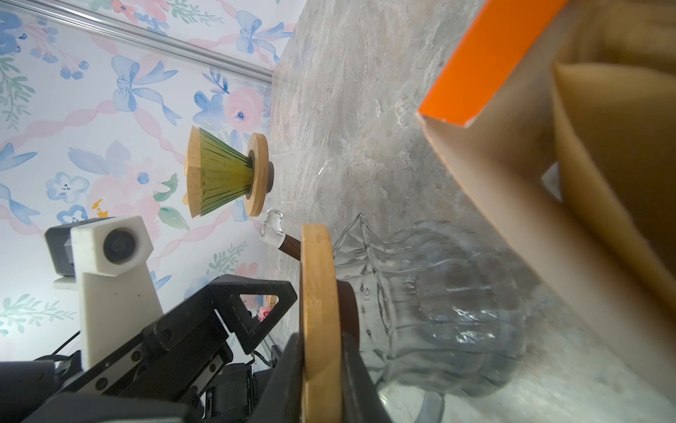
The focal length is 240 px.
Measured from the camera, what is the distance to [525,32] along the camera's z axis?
57 millimetres

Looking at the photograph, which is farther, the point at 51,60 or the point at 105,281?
the point at 51,60

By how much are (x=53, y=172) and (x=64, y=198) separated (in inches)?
2.42

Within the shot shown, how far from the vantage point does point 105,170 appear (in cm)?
60.7

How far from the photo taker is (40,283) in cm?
53.3

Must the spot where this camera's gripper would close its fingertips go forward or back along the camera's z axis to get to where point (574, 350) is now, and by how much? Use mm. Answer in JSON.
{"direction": "forward", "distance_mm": 27}

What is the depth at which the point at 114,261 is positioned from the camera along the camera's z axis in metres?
0.146

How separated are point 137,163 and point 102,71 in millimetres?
240

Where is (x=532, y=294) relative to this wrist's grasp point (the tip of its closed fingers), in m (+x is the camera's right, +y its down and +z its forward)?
(0.125, -0.006, 0.043)

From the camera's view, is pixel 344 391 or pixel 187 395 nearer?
pixel 344 391

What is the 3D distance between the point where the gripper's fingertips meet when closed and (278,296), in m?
0.094

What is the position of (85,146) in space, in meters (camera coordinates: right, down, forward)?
(-0.586, -0.154, 0.593)

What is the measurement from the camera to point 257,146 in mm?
277

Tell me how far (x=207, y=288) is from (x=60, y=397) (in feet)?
0.325

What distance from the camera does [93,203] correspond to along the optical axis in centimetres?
59.0

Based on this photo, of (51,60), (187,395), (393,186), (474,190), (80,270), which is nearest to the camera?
(474,190)

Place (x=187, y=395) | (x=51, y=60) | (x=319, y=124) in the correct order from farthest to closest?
(x=51, y=60) → (x=319, y=124) → (x=187, y=395)

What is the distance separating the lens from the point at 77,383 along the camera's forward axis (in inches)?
5.11

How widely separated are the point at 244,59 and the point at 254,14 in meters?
0.164

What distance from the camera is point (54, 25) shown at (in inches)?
23.10

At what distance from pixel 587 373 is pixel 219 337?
0.234 meters

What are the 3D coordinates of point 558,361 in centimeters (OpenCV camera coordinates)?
(12.7, 7.5, 12.6)

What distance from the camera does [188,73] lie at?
720 mm

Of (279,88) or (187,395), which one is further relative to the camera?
(279,88)

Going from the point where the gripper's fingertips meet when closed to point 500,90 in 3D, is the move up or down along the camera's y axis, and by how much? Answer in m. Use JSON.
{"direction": "up", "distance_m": 0.080}

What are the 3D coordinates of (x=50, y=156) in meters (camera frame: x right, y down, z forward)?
(-0.638, -0.123, 0.561)

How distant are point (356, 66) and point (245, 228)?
576mm
